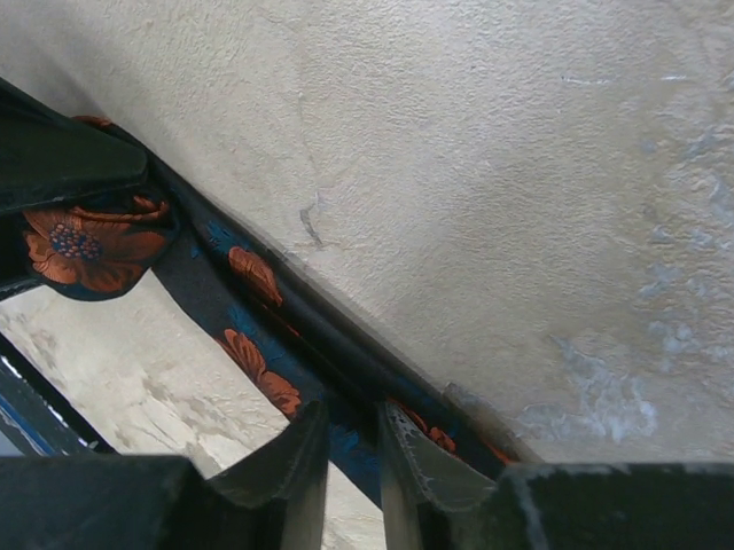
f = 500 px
The nearer to the camera, of the spot at pixel [178, 105] and the spot at pixel [545, 265], is the spot at pixel [545, 265].
In this image, the depth of the spot at pixel [193, 126] is roughly 0.147 meters.
The picture puts the spot at pixel [314, 256] at a depth of 0.148 meters.
The spot at pixel [210, 433] is at a depth of 0.237 meters.
Measured from the camera, the spot at pixel [578, 107] is 0.096 meters away.
Judging by eye, the spot at pixel [677, 197] is 0.095 meters from the camera.
